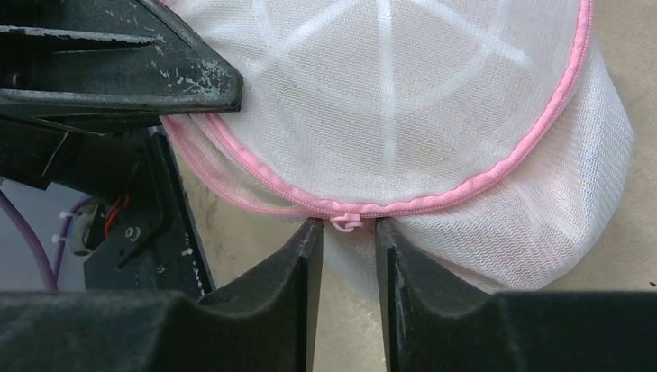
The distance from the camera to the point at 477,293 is 76 mm.
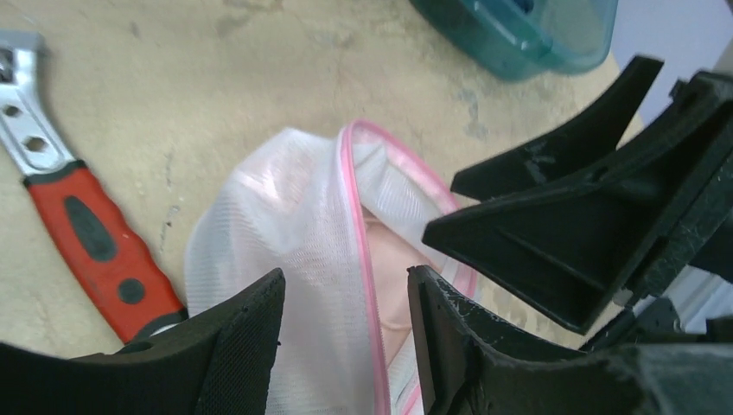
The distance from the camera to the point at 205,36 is 269 mm.
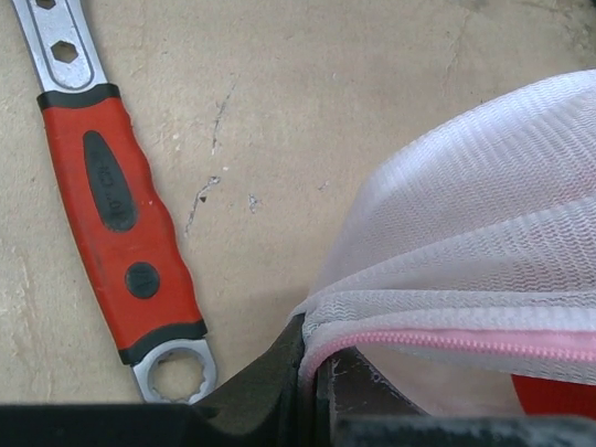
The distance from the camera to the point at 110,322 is 185 mm.
